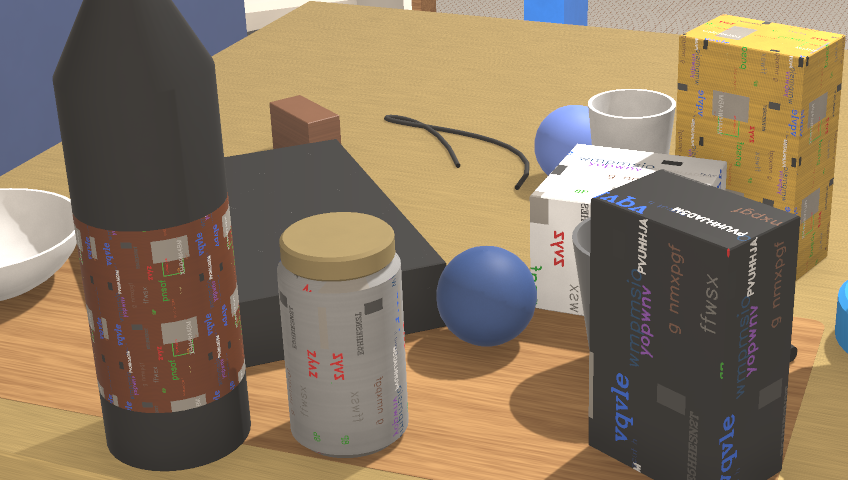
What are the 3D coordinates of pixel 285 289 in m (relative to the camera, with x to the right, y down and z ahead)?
(-0.079, 0.028, 0.852)

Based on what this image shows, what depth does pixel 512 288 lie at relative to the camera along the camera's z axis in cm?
96.9

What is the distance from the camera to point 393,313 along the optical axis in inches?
33.87

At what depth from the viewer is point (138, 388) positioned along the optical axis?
860 mm

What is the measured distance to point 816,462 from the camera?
86.6 centimetres

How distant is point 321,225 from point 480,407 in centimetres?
16.0

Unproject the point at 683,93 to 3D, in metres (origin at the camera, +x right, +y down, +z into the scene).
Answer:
(0.184, -0.104, 1.064)

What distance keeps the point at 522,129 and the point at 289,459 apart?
559 millimetres

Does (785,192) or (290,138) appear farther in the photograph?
(290,138)

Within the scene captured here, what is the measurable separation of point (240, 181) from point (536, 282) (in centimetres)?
25.7

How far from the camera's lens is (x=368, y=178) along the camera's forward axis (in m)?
1.149

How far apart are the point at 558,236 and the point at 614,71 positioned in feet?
1.725

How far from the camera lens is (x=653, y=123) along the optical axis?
1106mm

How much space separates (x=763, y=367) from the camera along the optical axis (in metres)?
0.811

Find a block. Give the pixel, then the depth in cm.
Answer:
[302, 122], 128.3 cm

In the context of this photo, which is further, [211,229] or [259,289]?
[259,289]

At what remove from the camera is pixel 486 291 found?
0.965 metres

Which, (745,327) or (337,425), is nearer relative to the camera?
(745,327)

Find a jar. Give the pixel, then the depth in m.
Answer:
[343,334], 0.846 m
